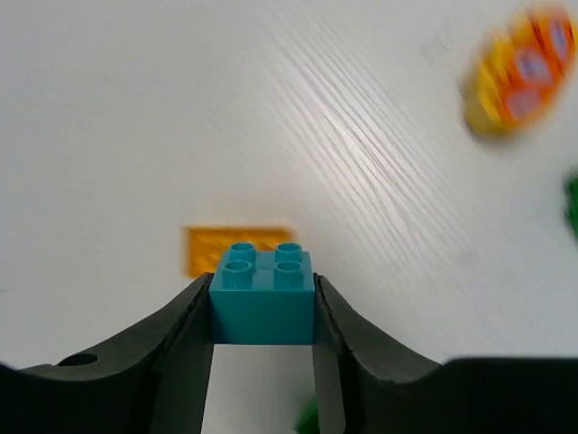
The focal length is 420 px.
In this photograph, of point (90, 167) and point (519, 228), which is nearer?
point (519, 228)

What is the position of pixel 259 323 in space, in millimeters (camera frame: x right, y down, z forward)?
(-9, 32, 125)

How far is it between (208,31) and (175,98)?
0.047 meters

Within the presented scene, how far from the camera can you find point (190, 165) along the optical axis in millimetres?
271

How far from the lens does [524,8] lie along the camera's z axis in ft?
0.806

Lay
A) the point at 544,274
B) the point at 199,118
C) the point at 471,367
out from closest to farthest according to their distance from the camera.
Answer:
the point at 471,367
the point at 544,274
the point at 199,118

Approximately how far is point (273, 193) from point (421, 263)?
99mm

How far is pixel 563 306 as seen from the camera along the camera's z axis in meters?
0.239

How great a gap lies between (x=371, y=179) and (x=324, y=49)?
0.084 meters

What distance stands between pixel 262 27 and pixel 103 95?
11.4 cm

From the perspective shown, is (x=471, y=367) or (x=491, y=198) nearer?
(x=471, y=367)

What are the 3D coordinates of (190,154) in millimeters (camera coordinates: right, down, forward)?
(-63, -40, 272)

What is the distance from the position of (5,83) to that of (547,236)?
36.4 cm

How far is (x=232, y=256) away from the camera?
142 millimetres

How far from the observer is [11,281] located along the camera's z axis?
288 mm

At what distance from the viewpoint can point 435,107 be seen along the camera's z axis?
0.824ft

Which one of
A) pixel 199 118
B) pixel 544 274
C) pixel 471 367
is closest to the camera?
pixel 471 367

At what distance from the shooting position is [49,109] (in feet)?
0.941

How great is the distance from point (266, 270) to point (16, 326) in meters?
0.246

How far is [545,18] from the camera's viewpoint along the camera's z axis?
0.705ft

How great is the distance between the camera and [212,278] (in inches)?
5.55

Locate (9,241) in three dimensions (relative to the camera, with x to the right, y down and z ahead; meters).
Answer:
(-0.196, 0.017, 0.289)
